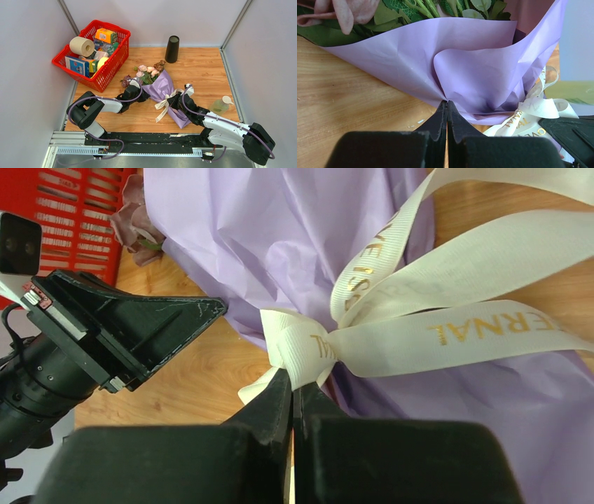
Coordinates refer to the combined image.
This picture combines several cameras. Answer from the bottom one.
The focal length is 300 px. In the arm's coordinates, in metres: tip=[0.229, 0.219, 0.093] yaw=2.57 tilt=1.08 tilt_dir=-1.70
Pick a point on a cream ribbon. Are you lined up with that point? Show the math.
Cream ribbon: pixel (421, 332)
Going straight down, the gripper lands at: (358, 364)
Error right in the image ≈ 0.057 m
Error up in the image ≈ 0.017 m
Image right, in the arm's axes = (cos(yaw), sin(yaw)) = (cos(2.57), sin(2.57)) = (-0.841, 0.541)
Image up, in the arm's axes = (-sin(yaw), cos(yaw)) = (-0.541, -0.841)
Move = error right × image right + error up × image up = 0.057 × (-0.841, 0.541) + 0.017 × (-0.541, -0.841) = (-0.057, 0.017) m
Target = tip + move = (0.229, 0.219) + (-0.057, 0.017) = (0.172, 0.236) m
Distance to move = √((-0.057)² + 0.017²) = 0.059 m
Lined up (within 0.02 m)? 0.059 ≥ 0.02, so no
